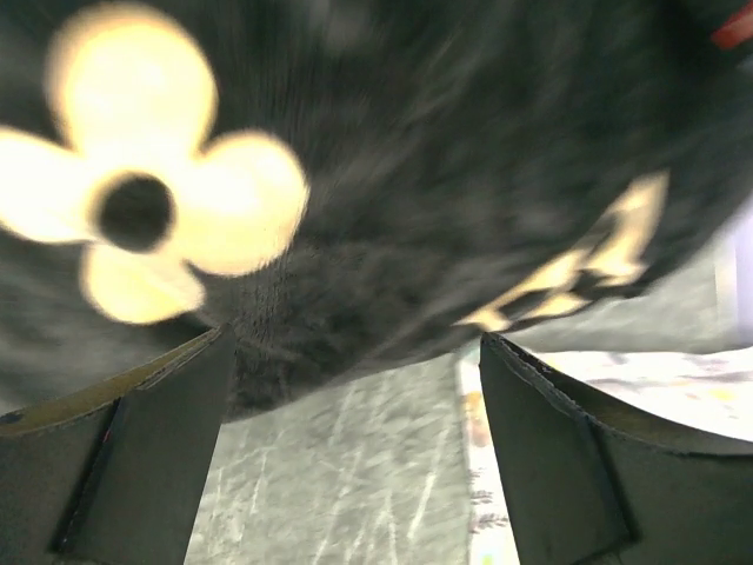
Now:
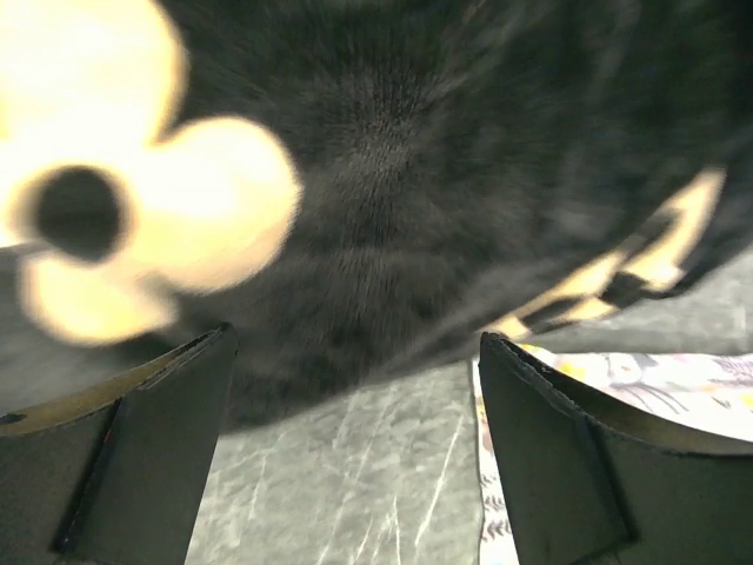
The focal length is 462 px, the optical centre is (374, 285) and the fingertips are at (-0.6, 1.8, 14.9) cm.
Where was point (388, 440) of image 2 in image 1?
[381, 438]
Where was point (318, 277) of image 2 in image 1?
[320, 268]
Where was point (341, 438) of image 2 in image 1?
[337, 436]
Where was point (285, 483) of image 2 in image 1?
[284, 479]
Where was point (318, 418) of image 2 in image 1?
[315, 416]
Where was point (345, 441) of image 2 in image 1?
[340, 439]
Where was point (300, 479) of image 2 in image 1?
[299, 475]
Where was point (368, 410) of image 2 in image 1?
[361, 409]
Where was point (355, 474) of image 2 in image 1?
[351, 470]
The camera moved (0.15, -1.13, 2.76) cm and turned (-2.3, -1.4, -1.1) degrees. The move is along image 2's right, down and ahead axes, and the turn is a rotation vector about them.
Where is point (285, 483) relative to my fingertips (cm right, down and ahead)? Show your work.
Match in image 1: (284, 479)
Lens distortion: small
Corrected for the turn = (284, 479) rotated by (2.3, 1.4, 1.1) degrees = (294, 455)
Shift in y = 455 − 483 = -28 px
Pixels from centre = 455 − 285 = 170 px
Depth = (focal length × move down − pixels from centre × move ahead) / shift = (462 × (-1.13) − 170 × 2.76) / (-28) = (-522.06 − 469.2) / (-28) = -991.26 / (-28) = 35.4 cm
Right of the camera ≈ -6.9 cm
Down from the camera ≈ 15.3 cm
From the fingertips = (right, down, depth) − fingertips = (-6.9, 15.3, 35.4) − (-0.6, 1.8, 14.9) = (-6.3, 13.5, 20.5) cm
Between the fingers? no
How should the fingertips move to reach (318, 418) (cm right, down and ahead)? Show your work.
Match in image 1: (315, 416)
Lens distortion: small
Corrected for the turn = (315, 416) rotated by (2.3, 1.4, 1.1) degrees = (325, 395)
Shift in y = 395 − 418 = -23 px
Pixels from centre = 395 − 285 = 110 px
Depth = (focal length × move down − pixels from centre × move ahead) / shift = (462 × (-1.13) − 110 × 2.76) / (-23) = (-522.06 − 303.6) / (-23) = -825.66 / (-23) = 35.9 cm
Right of the camera = (x − centre x) × depth / focal length = (318 − 374) × 35.9 / 462 = -4.4 cm
Down from the camera = (y − centre y) × depth / focal length = (418 − 285) × 35.9 / 462 = 10.3 cm
From the fingertips = (right, down, depth) − fingertips = (-4.4, 10.3, 35.9) − (-0.6, 1.8, 14.9) = (-3.8, 8.5, 21.0) cm
Between the fingers? no
